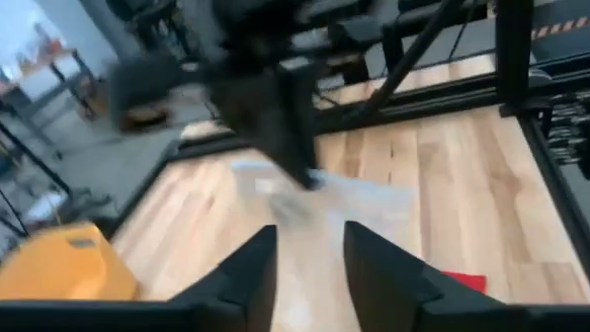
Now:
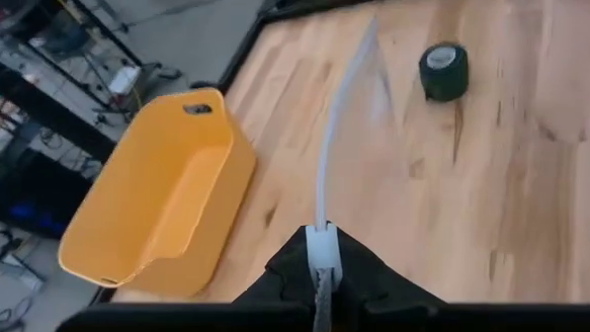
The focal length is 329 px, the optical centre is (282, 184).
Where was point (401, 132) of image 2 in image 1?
hidden
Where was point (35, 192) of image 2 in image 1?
out of view
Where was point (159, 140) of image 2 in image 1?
[40, 274]
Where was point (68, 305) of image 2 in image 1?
out of view
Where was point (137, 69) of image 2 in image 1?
[63, 195]
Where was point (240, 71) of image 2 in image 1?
[140, 203]
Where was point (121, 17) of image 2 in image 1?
[58, 146]
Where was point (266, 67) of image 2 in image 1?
[163, 200]
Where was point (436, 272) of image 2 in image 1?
out of view
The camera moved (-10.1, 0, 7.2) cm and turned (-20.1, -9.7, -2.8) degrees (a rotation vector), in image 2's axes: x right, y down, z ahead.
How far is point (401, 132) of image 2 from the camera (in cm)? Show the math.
Same point in image 1: hidden, so can't triangulate
Depth: about 41.3 cm
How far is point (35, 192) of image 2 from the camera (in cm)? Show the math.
Same point in image 1: out of view, so can't triangulate
Depth: about 202.2 cm
